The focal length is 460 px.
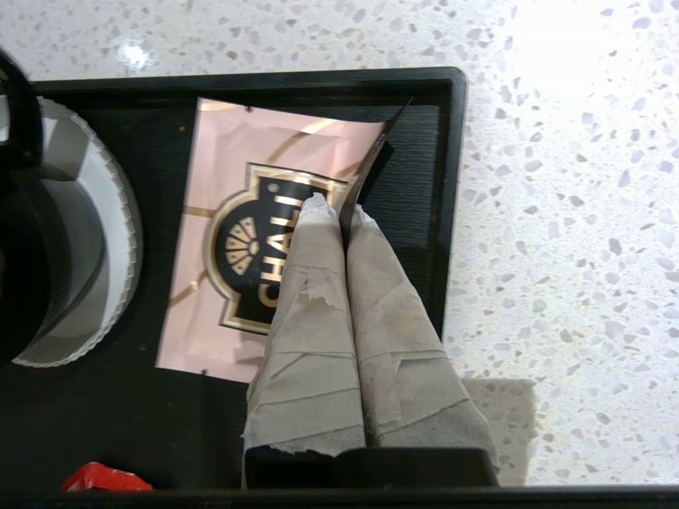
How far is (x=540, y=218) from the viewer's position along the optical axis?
0.136 m

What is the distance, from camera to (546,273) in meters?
0.137

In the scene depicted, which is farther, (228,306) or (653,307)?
(228,306)

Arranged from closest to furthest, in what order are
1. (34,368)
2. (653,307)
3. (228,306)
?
(653,307)
(228,306)
(34,368)

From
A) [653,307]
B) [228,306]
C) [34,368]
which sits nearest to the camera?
[653,307]

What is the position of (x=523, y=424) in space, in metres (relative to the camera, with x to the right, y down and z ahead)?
(0.056, 0.052, 0.145)

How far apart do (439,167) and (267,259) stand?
62mm

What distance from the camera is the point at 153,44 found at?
0.517ft

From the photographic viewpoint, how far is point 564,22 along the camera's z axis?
12.8 cm

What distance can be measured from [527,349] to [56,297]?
15.1 centimetres

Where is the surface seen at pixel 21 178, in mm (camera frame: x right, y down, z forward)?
(-99, -24, 134)

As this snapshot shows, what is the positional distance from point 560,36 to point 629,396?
103 millimetres

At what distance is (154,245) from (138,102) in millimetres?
52

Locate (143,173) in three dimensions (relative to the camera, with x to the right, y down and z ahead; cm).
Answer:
(-7.3, -3.0, 16.4)

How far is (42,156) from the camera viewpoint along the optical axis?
5.67 inches

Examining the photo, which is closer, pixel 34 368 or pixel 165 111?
pixel 165 111

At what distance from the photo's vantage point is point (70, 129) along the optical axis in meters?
0.154

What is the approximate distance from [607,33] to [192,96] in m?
0.123

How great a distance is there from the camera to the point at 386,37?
139mm

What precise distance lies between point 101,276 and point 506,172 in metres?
0.141

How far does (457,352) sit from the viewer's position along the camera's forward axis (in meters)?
0.147

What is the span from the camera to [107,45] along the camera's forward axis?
16.3cm
